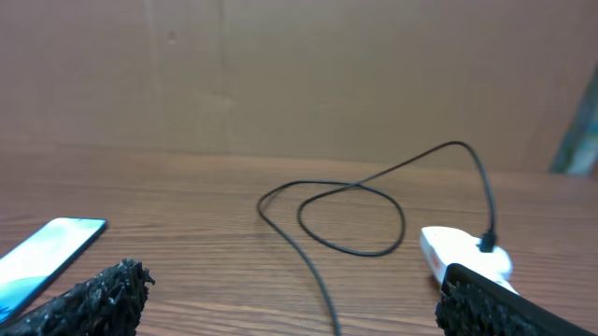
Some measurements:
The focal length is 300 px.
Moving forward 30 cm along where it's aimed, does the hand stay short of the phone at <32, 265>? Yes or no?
no

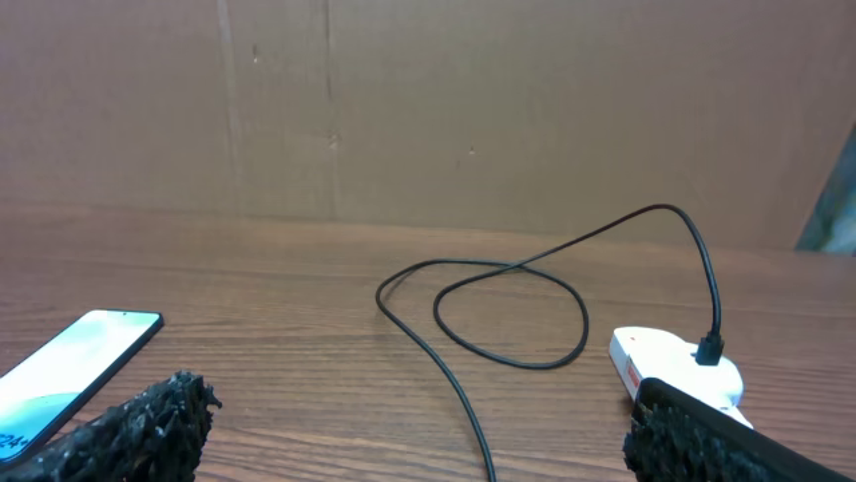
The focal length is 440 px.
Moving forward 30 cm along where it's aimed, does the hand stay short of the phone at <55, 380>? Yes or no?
no

